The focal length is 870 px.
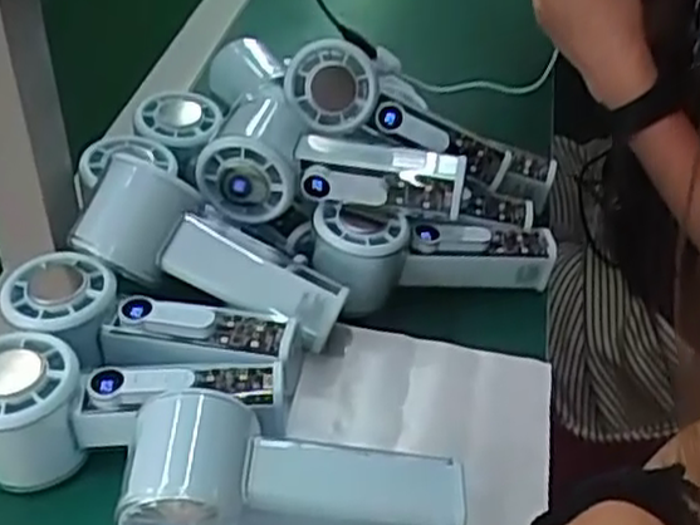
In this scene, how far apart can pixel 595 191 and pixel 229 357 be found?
0.540 metres

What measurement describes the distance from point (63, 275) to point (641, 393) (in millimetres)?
547

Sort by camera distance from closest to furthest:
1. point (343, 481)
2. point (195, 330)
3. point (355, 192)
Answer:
1. point (343, 481)
2. point (195, 330)
3. point (355, 192)

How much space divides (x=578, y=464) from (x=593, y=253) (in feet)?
0.684

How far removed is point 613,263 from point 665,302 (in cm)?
9.0

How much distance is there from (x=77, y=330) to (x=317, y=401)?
0.130 metres

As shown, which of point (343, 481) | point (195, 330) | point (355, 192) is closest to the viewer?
point (343, 481)

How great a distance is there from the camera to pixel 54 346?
1.421 feet

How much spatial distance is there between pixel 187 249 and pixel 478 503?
20.4 centimetres

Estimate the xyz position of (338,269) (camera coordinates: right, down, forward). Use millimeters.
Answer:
(-7, 4, 508)

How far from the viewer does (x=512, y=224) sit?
0.575 metres

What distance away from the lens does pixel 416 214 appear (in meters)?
0.523

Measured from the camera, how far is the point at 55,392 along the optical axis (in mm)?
415

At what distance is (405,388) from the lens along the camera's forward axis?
480 mm

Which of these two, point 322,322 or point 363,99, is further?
point 363,99

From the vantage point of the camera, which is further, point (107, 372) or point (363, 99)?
point (363, 99)

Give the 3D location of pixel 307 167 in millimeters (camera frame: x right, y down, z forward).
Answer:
(-25, -55, 510)

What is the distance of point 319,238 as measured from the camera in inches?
20.51

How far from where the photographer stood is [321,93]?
553mm

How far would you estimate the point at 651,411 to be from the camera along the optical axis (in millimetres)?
804

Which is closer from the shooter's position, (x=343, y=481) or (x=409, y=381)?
(x=343, y=481)

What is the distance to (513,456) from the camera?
45.6cm

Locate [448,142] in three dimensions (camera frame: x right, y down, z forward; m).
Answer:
(0.065, -0.079, 0.572)
